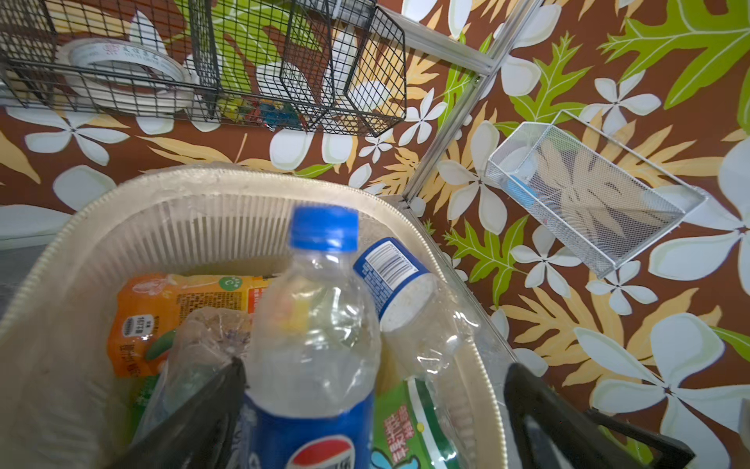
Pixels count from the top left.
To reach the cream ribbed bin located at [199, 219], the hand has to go left.
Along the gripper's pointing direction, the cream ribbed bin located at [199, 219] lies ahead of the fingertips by 14 cm.
